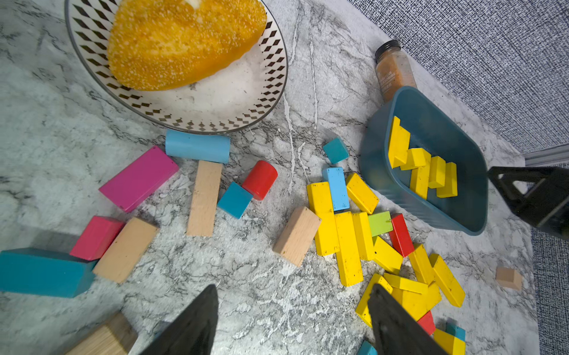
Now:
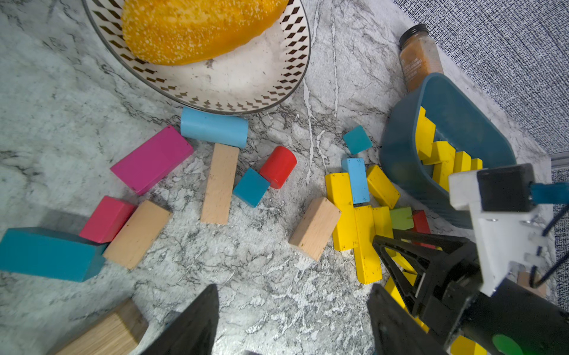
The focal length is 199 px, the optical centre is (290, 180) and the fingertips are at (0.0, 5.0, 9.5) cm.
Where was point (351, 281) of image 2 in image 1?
[334, 284]
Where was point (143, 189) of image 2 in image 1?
[130, 207]
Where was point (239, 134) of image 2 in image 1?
[222, 151]
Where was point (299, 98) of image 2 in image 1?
[280, 113]
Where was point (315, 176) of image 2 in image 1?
[297, 186]
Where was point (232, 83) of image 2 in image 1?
[214, 103]
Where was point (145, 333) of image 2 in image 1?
[134, 343]
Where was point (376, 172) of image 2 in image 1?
[355, 180]
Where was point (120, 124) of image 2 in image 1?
[107, 147]
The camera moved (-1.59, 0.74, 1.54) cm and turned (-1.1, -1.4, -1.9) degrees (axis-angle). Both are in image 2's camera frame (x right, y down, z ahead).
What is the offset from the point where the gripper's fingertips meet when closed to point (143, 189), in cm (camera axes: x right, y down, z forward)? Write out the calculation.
Same point in image 1: (130, 207)
Lens distortion: small
Corrected for the turn = (130, 207) rotated by (1.1, 1.4, 1.9) degrees = (137, 198)
Disparity in y = 198 - 189 = 9 px, too small to triangulate
Depth ≈ 17.0 cm
Right of the camera = (x - centre x) · depth / focal length = (143 - 290) · 17.0 / 199 = -12.6 cm
Down from the camera = (y - centre y) · depth / focal length = (189 - 180) · 17.0 / 199 = 0.8 cm
Offset = (right, down, depth) - fingertips = (-12.6, 0.8, 17.0) - (0.0, 5.0, 9.5) = (-12.6, -4.2, 7.5) cm
If I closed now, would that point be between the fingertips? no
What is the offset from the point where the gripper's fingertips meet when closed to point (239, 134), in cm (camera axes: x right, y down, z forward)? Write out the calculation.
Same point in image 1: (222, 151)
Lens distortion: small
Corrected for the turn = (222, 151) rotated by (1.1, 1.4, 1.9) degrees = (228, 145)
Disparity in x = 228 - 239 = -11 px
Pixels from centre = 228 - 290 = -62 px
Depth = (focal length · move right - pixels from centre · move ahead) / disparity = (199 · (-1.59) - (-62) · 1.54) / (-11) = (-316.41 - (-95.48)) / (-11) = -220.93 / (-11) = 20.1 cm
Right of the camera ≈ -5.1 cm
Down from the camera ≈ -4.3 cm
Offset = (right, down, depth) - fingertips = (-5.1, -4.3, 20.1) - (0.0, 5.0, 9.5) = (-5.1, -9.3, 10.6) cm
If I closed now, would that point be between the fingertips? no
